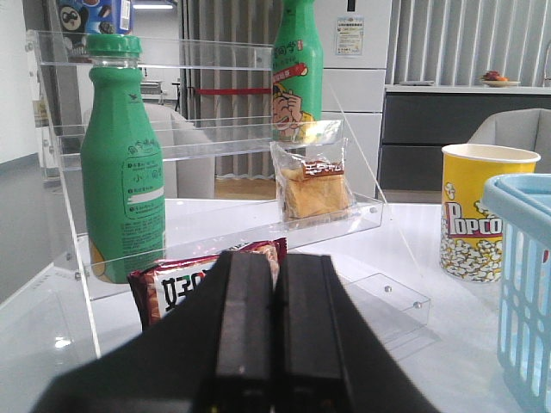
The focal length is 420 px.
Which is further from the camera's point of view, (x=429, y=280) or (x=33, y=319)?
(x=429, y=280)

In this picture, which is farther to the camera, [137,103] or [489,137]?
[489,137]

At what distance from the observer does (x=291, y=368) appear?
0.231 ft

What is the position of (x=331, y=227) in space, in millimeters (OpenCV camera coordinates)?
(64, 46, 484)

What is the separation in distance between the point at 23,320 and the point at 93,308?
0.073 m

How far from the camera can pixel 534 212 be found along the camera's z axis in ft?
0.990

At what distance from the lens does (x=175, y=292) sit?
0.333 metres

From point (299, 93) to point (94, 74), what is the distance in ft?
0.813

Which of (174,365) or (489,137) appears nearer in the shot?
(174,365)

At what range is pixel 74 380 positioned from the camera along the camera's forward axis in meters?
0.061

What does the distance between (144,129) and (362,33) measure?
310.1 cm

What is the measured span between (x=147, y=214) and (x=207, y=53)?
0.795 ft

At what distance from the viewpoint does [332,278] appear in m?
0.102

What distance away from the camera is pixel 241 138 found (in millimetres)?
485

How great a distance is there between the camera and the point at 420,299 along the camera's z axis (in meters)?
0.542

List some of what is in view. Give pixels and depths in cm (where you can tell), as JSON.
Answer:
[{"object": "clear rack", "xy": [215, 233]}, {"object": "dark snack packet", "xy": [186, 284]}, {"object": "bread", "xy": [315, 181], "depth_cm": 47.0}, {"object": "green bottle", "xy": [123, 163], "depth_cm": 33.7}]

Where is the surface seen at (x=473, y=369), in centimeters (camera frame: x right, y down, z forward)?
(19.5, 18.0, 42.0)

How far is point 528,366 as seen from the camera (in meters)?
0.355
